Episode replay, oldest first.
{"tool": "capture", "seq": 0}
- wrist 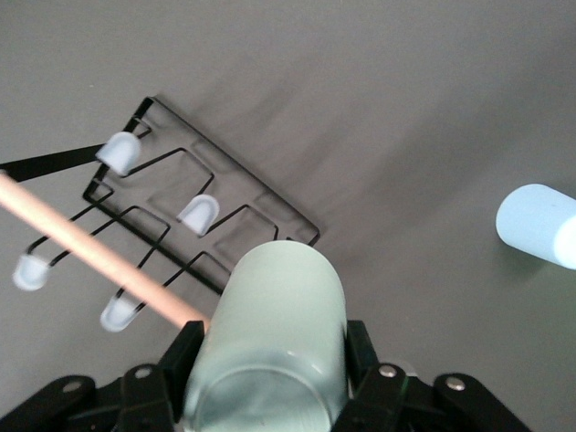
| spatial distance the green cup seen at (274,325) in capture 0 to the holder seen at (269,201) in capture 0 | 27.0 cm |
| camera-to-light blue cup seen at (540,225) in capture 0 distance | 34.1 cm |
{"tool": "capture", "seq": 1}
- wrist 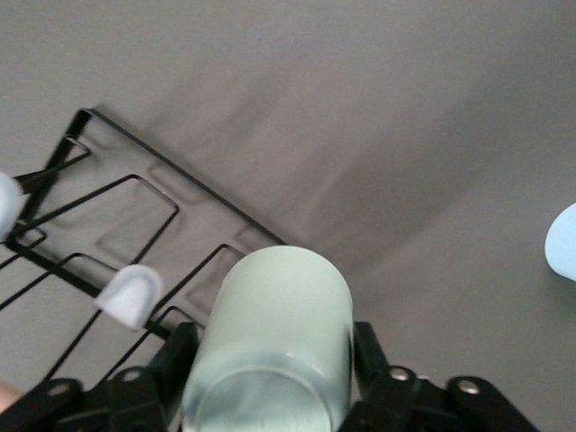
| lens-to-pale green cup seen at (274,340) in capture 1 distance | 11.9 cm |
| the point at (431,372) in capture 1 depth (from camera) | 34.3 cm |
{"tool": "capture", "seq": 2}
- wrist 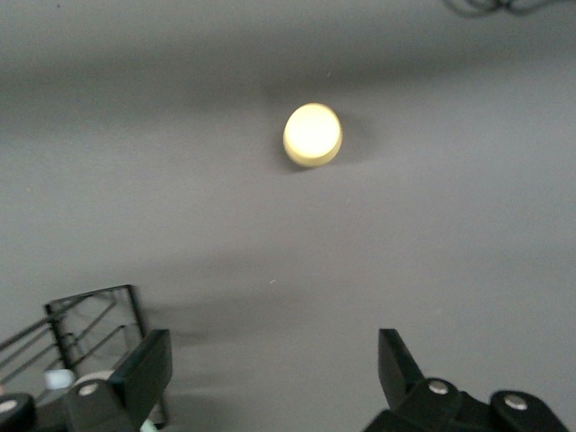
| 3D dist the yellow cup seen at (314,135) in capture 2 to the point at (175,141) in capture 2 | 20.5 cm |
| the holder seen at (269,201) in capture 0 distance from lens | 38.8 cm |
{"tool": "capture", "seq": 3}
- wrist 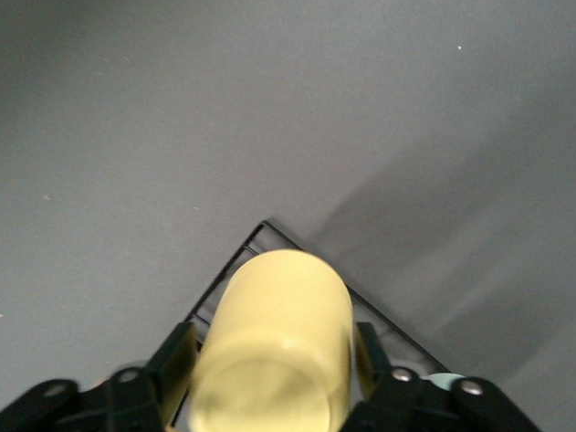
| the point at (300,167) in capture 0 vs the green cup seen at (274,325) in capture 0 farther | the point at (300,167) in capture 0 |
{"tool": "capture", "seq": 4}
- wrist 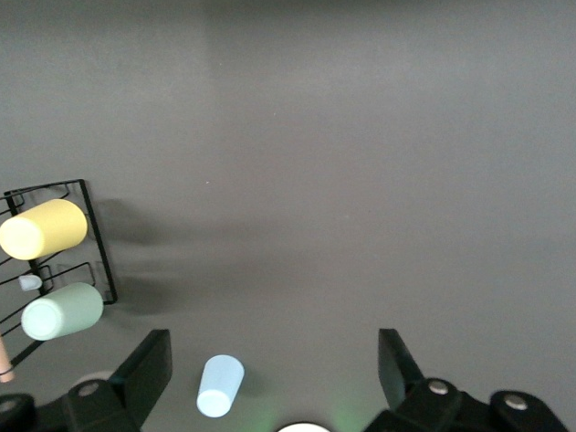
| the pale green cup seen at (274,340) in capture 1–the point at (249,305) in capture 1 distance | 2.6 cm |
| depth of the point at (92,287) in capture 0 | 41.2 cm |
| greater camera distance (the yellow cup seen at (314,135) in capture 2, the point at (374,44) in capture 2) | the point at (374,44) in capture 2 |
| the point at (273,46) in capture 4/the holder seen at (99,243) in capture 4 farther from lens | the holder seen at (99,243) in capture 4 |
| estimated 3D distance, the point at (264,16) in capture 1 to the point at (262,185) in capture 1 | 12.4 cm |
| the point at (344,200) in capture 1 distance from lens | 29.4 cm |
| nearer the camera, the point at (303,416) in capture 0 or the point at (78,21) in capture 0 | the point at (303,416) in capture 0 |
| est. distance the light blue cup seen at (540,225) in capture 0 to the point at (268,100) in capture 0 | 29.5 cm |
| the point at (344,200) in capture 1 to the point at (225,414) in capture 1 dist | 20.5 cm |
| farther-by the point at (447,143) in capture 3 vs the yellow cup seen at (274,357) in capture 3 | 16.7 cm |
